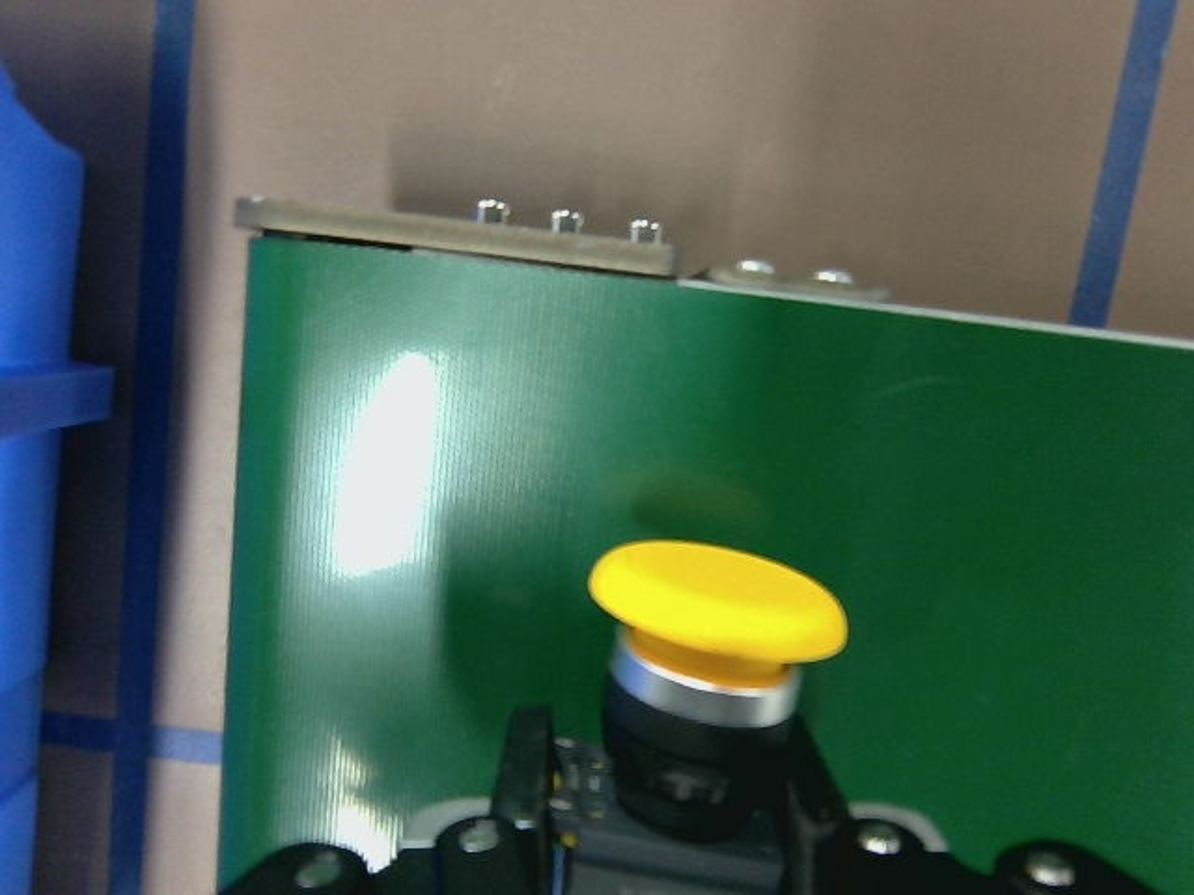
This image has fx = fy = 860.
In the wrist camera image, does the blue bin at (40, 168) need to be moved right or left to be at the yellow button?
Right
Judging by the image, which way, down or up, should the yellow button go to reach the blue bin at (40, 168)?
Up
